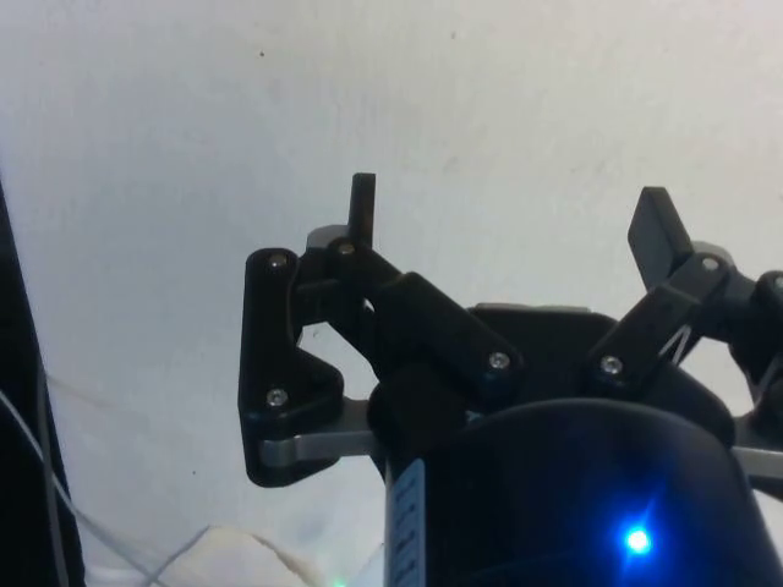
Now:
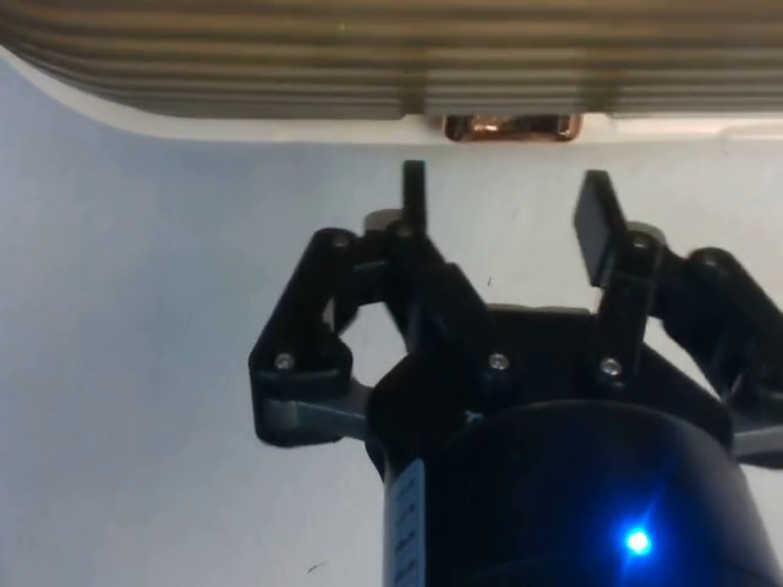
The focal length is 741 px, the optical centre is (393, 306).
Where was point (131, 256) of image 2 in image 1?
[113, 27]
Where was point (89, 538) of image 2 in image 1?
[116, 309]
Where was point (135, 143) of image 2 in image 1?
out of view
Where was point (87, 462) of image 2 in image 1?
[103, 237]
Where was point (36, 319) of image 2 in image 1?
[37, 97]
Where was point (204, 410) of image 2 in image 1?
[201, 182]
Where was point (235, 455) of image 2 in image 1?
[234, 226]
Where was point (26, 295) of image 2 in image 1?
[25, 73]
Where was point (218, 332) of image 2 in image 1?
[203, 102]
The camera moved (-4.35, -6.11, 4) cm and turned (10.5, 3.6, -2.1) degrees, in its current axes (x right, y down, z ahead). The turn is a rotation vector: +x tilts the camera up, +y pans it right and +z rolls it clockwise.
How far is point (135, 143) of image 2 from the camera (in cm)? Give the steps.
Match in image 1: out of view, so can't triangulate
Depth by eye ≈ 39.2 cm
